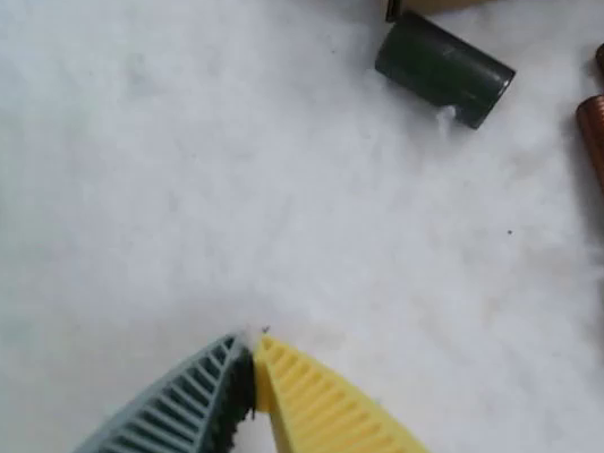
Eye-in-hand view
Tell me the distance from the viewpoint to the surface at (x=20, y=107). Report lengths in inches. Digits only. 6.8
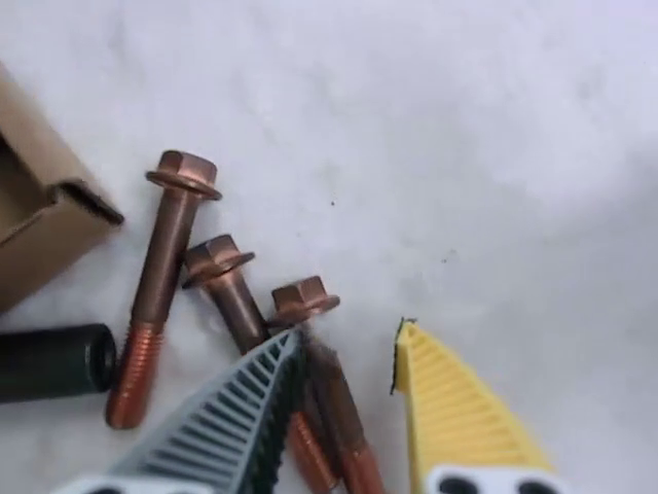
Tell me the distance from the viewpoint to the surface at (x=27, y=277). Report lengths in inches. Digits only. 4.9
